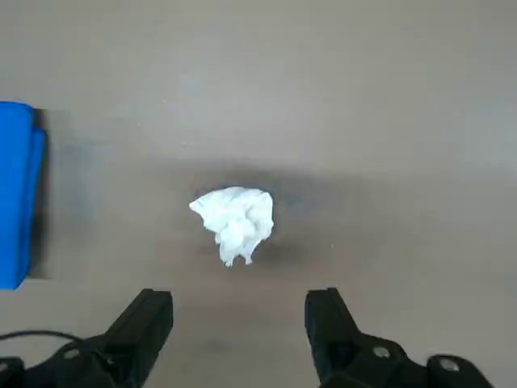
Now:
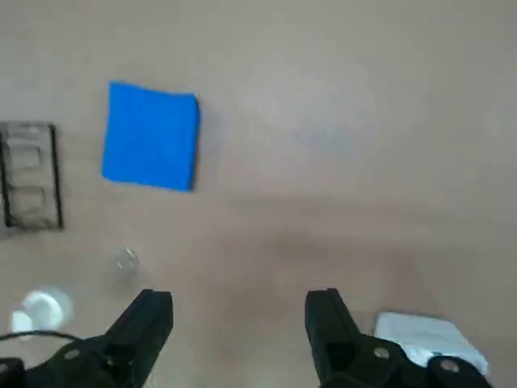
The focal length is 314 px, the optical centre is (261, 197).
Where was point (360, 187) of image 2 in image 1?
[330, 276]
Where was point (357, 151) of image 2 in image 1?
[327, 218]
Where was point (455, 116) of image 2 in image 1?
[481, 169]
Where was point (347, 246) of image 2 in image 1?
[307, 366]
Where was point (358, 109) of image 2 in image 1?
[331, 148]
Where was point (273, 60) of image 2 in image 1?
[185, 50]
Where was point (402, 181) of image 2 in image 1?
[396, 267]
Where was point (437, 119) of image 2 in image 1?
[454, 171]
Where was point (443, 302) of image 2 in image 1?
out of view
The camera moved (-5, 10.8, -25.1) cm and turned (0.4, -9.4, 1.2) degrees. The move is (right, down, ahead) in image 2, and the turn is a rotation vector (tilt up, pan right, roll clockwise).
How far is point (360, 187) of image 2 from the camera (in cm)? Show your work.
Match in image 1: (330, 276)
Lens distortion: small
With the camera's turn undone = (330, 276) rotated by (-0.4, 9.4, -1.2) degrees = (389, 280)
Shift in y = 280 − 187 = 93 px
Pixels from centre = 280 − 197 = 83 px
Depth = (focal length × move down − pixels from centre × move ahead) ÷ shift = (314 × 10.8 − 83 × (-25.1)) ÷ 93 = (3391.2 − (-2083.3)) ÷ 93 = 5474.5 ÷ 93 = 58.9 cm
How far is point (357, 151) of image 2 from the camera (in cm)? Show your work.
Match in image 1: (327, 218)
Lens distortion: small
With the camera's turn undone = (327, 218) rotated by (-0.4, 9.4, -1.2) degrees = (384, 219)
Shift in y = 219 − 151 = 68 px
Pixels from centre = 219 − 197 = 22 px
Depth = (focal length × move down − pixels from centre × move ahead) ÷ shift = (314 × 10.8 − 22 × (-25.1)) ÷ 68 = (3391.2 − (-552.2)) ÷ 68 = 3943.4 ÷ 68 = 58.0 cm
